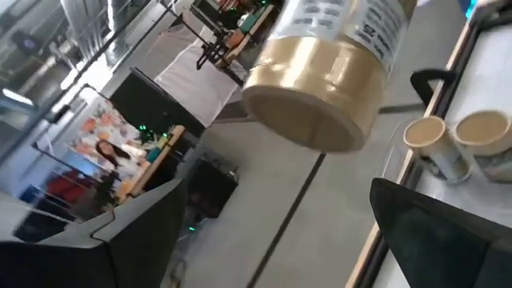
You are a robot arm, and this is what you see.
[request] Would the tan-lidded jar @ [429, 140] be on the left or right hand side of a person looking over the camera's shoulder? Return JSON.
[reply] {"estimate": "right"}
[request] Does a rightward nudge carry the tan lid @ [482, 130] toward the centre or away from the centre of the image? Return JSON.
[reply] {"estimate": "away from the centre"}
